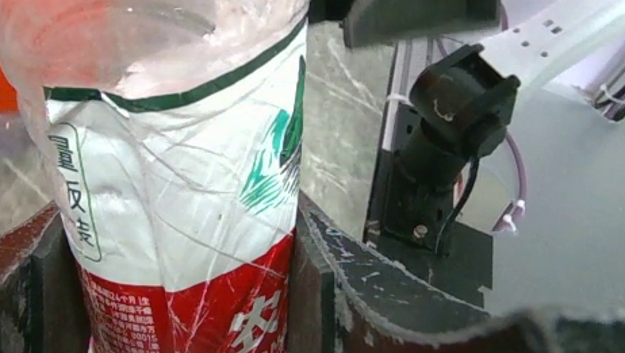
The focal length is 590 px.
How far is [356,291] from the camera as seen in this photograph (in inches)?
3.28

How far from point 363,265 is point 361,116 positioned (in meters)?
0.608

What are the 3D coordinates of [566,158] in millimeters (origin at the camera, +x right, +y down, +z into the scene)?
(300, -24, 759)

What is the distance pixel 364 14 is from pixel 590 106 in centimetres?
70.3

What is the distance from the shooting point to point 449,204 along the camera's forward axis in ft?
2.039

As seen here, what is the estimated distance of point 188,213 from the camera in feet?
0.291

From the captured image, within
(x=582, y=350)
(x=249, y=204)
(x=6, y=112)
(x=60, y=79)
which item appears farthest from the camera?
(x=6, y=112)

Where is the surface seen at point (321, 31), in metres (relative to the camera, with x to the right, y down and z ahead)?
(0.010, -0.195, 0.784)

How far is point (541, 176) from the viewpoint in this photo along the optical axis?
0.719 m

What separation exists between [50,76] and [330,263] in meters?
0.051

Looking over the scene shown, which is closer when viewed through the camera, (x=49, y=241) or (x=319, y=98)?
(x=49, y=241)

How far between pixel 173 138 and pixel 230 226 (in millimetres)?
20

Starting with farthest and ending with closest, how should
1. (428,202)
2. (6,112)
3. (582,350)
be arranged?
(428,202)
(6,112)
(582,350)

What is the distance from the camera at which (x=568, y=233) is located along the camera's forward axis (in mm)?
670

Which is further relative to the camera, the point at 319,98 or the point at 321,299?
the point at 319,98

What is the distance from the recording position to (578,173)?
74.5 centimetres

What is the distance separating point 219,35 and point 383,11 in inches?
7.39

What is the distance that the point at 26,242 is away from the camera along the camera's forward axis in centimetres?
9.2

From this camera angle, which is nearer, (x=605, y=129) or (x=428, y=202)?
(x=428, y=202)

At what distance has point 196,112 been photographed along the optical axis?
79 mm

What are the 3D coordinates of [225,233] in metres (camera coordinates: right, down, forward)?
(-0.014, 0.009, 0.095)

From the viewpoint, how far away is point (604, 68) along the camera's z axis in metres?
0.844
